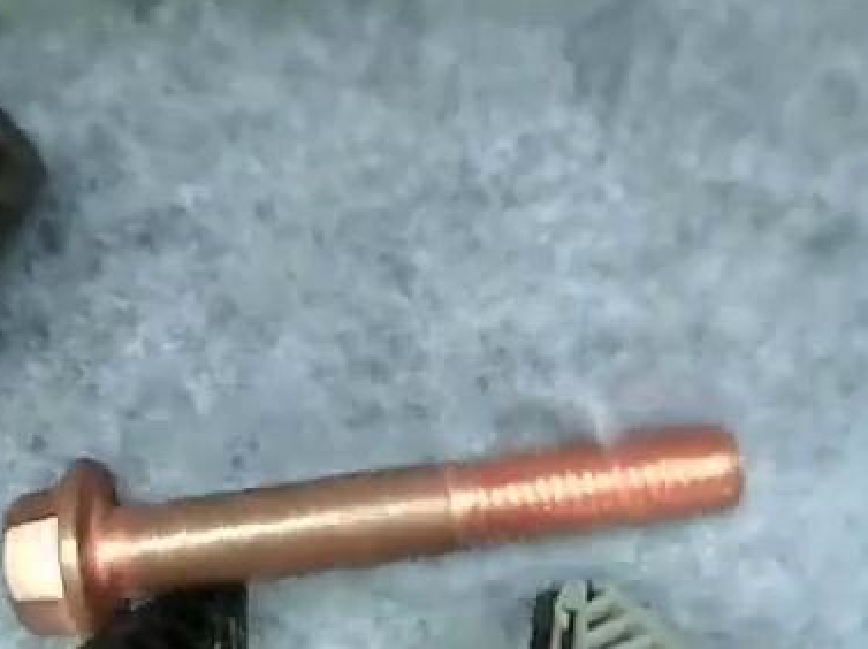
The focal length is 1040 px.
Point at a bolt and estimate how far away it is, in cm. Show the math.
Position in the image: (367, 528)
Edges: (2, 566), (704, 426)
Apparent span = √((704 − 2)² + (566 − 426)²) = 716 px
Actual span ≈ 8.3 cm
Depth = focal length × actual span ÷ apparent span = 1040 × 8.3 ÷ 716 = 12.1 cm
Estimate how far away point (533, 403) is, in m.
0.119
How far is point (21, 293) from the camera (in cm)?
11.6
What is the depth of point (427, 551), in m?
0.125
